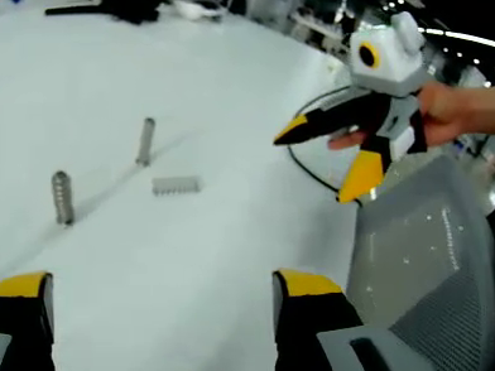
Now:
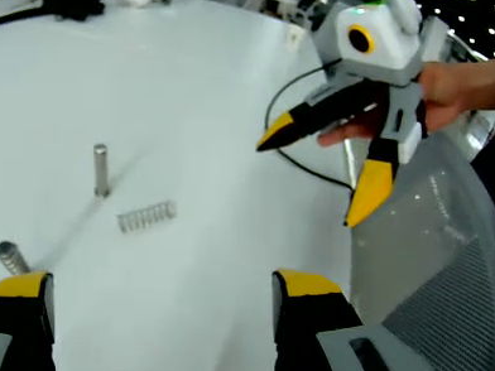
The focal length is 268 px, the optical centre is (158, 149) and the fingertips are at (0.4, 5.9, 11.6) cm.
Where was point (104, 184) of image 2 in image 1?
[145, 155]
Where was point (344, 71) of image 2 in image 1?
[355, 84]
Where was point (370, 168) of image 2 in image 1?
[362, 156]
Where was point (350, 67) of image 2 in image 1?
[360, 80]
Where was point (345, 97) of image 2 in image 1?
[354, 107]
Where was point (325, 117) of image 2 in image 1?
[335, 123]
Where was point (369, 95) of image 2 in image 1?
[376, 109]
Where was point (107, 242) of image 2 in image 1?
[141, 204]
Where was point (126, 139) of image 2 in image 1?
[168, 123]
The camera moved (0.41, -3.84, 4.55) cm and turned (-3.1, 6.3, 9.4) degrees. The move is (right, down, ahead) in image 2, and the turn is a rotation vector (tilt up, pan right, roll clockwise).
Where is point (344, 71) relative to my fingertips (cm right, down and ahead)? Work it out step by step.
Same point in image 1: (355, 84)
Lens distortion: too large to triangulate
Estimated depth ≈ 21.3 cm
Right of the camera ≈ 18.5 cm
Down from the camera ≈ -7.9 cm
From the fingertips = (right, down, depth) - fingertips = (18.5, -7.9, 21.3) - (0.4, 5.9, 11.6) = (18.1, -13.8, 9.7) cm
If I closed now, would that point be between the fingertips? no
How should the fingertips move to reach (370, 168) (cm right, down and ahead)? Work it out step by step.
Same point in image 1: (362, 156)
Lens distortion: too large to triangulate
Estimated depth ≈ 13.3 cm
Right of the camera ≈ 13.7 cm
Down from the camera ≈ 1.2 cm
From the fingertips = (right, down, depth) - fingertips = (13.7, 1.2, 13.3) - (0.4, 5.9, 11.6) = (13.3, -4.7, 1.7) cm
If I closed now, would that point be between the fingertips? no
